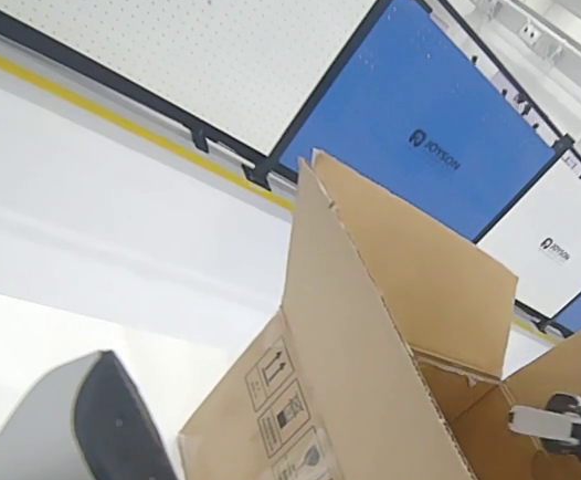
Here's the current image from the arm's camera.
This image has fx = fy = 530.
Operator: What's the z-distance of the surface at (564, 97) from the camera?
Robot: 6.58 m.
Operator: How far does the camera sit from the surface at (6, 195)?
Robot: 1.63 m.
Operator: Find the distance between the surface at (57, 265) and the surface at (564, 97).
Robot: 6.72 m.
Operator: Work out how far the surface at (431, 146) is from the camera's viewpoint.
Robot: 2.85 m.
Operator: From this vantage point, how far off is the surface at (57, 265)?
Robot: 1.52 m.
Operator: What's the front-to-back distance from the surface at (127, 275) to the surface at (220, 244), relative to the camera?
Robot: 0.44 m.
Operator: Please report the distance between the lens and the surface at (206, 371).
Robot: 0.53 m.
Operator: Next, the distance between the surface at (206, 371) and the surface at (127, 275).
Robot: 1.18 m.
